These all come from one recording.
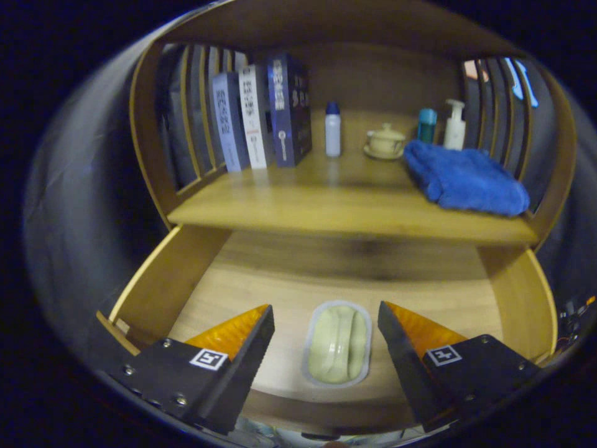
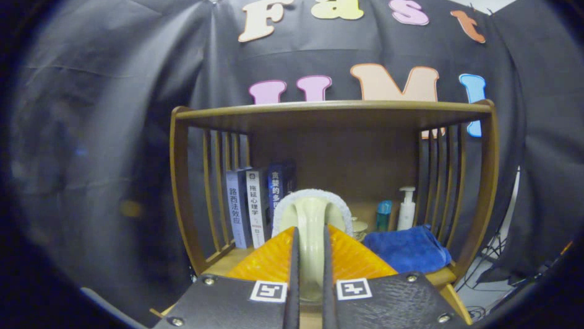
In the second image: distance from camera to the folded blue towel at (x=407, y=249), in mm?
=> 355
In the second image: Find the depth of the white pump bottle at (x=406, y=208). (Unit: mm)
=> 479
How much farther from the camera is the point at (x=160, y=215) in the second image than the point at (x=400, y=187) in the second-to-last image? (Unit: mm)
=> 372
